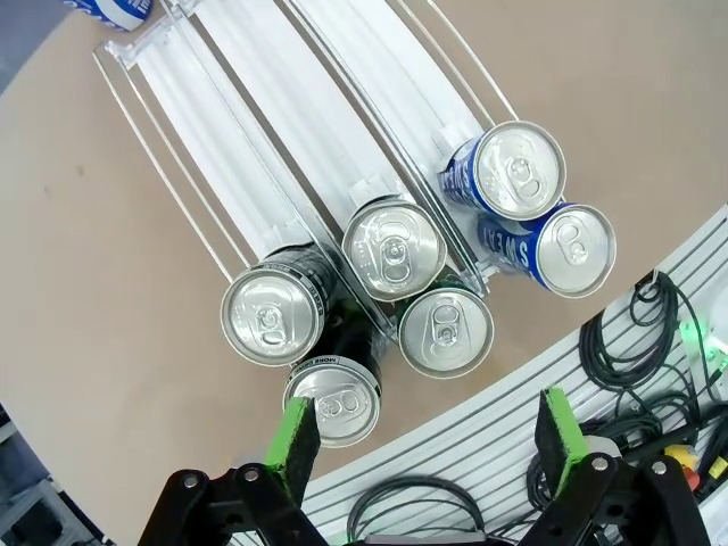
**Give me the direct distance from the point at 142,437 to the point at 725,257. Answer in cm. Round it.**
I'd say 85 cm.

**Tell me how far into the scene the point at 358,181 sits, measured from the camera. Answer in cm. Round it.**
Somewhere near 32 cm.

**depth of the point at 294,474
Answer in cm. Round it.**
Maybe 12 cm.

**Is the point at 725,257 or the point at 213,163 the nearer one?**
That would be the point at 213,163.

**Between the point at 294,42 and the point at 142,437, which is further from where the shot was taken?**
The point at 142,437, it's more distant.

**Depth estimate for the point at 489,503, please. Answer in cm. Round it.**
The depth is 58 cm.

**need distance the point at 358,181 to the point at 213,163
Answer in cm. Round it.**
roughly 13 cm

